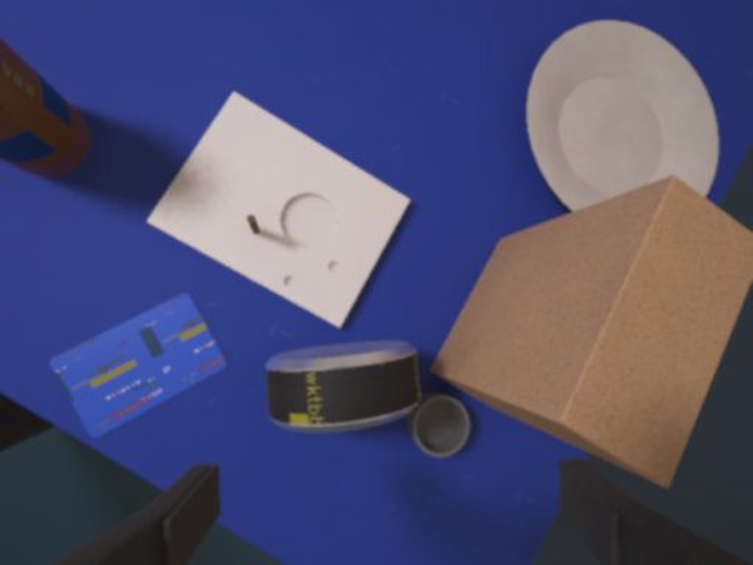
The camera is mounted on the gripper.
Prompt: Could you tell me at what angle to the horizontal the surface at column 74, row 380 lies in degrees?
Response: 0°.

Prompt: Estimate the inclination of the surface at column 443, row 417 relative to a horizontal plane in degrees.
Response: 0°.

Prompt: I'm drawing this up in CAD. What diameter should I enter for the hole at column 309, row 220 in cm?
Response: 3.7 cm.

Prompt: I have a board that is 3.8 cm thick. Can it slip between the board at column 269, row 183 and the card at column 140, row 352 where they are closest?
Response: No.

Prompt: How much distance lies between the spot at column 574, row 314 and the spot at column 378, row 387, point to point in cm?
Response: 9.4 cm.

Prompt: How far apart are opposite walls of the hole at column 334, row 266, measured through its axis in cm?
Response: 0.8 cm.

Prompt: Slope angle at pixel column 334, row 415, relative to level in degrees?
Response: 14°.

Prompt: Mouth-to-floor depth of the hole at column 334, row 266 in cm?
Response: 0.3 cm.

